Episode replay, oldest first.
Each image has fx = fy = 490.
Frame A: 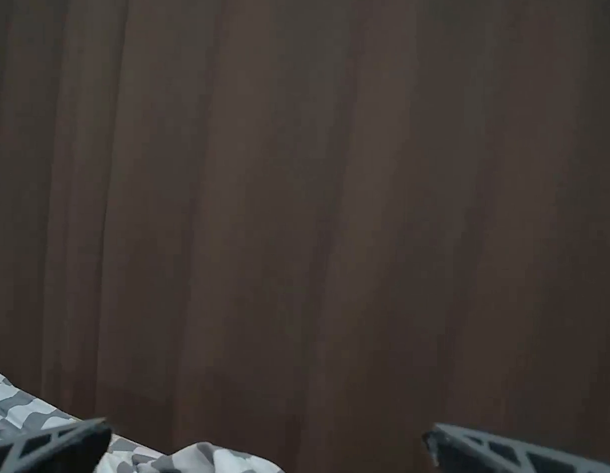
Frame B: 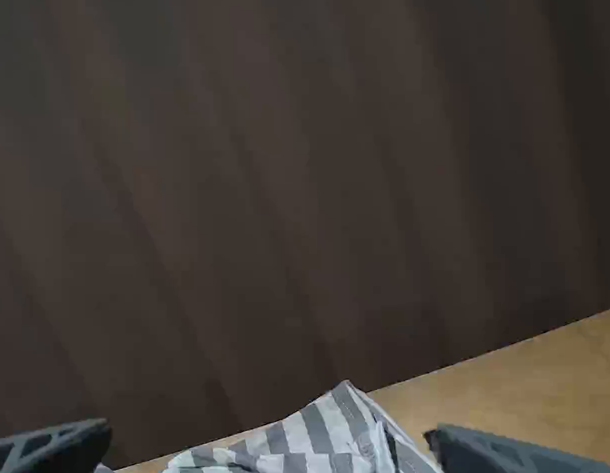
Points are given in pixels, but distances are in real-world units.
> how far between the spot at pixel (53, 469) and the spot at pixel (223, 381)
90.9 cm
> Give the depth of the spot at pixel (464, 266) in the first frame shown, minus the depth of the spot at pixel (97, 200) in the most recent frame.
-11.7 cm
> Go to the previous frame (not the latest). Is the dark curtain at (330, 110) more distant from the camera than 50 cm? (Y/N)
Y
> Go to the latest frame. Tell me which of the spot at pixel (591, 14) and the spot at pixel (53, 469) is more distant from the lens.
the spot at pixel (591, 14)
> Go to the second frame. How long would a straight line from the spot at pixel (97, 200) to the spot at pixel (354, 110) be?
46.3 cm
